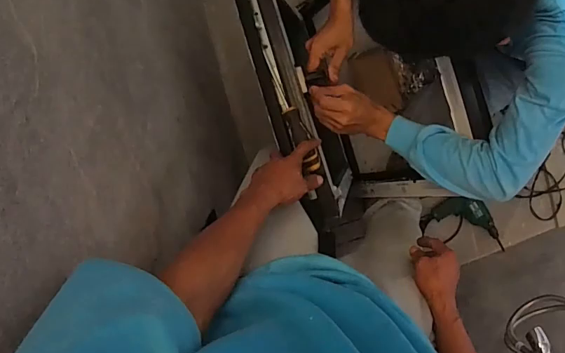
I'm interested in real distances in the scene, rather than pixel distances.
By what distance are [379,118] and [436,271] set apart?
0.271 metres

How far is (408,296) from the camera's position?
1.790 feet

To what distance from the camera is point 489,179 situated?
63.0 cm

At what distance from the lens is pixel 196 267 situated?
382 millimetres

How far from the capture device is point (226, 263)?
42.1cm

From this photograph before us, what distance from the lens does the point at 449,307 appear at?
520 mm

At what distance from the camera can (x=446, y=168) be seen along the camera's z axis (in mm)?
657

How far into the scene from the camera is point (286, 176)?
58.6 cm

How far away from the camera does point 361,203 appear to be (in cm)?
115.3

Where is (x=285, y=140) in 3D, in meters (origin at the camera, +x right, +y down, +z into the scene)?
(0.005, -0.059, 0.699)

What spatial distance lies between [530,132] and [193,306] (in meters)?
0.538

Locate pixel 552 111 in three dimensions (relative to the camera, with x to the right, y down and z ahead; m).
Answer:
(0.401, -0.103, 0.549)

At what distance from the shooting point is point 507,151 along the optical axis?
607 mm

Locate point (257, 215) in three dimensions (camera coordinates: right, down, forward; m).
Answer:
(-0.029, 0.045, 0.500)
